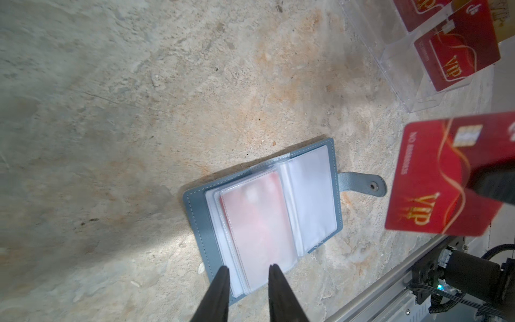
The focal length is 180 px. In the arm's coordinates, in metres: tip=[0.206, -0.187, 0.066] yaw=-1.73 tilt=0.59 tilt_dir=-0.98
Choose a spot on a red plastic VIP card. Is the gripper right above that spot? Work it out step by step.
Red plastic VIP card: at (458, 48)
Going straight down, the gripper lands at: (216, 236)
Error right in the picture ~ 0.267 m
Error up in the picture ~ 0.172 m
Picture right, in the arm's axes = (cos(yaw), sin(yaw)) = (cos(-1.73), sin(-1.73)) = (-0.159, -0.987)
Picture up, in the arm's axes = (-sin(yaw), cos(yaw)) = (0.987, -0.159)
Move = error right * picture right + error up * picture up = 0.267 * (-0.159, -0.987) + 0.172 * (0.987, -0.159) = (0.127, -0.291) m
Goal = tip + move = (0.206, -0.187) + (0.127, -0.291) = (0.333, -0.478) m
Length of the move = sqrt(0.127**2 + (-0.291)**2) = 0.318 m
Lined up (within 0.02 m)? 0.318 >= 0.02, so no
